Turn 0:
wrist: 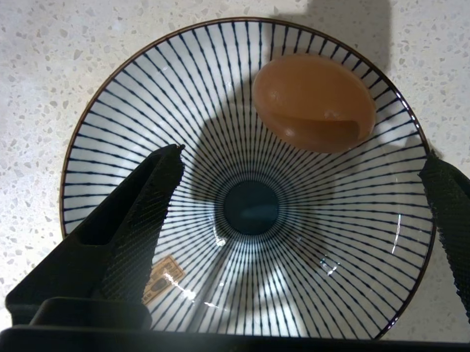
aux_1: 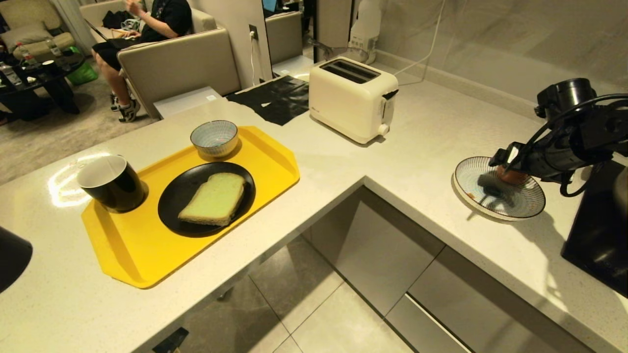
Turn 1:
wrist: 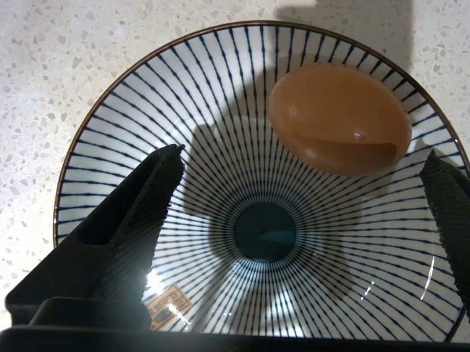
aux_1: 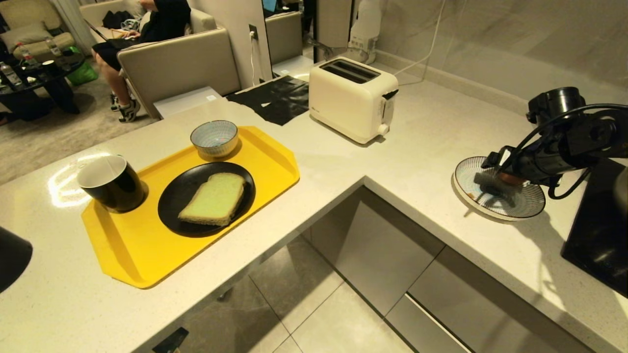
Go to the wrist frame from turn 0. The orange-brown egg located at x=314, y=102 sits 0.138 m from the camera.
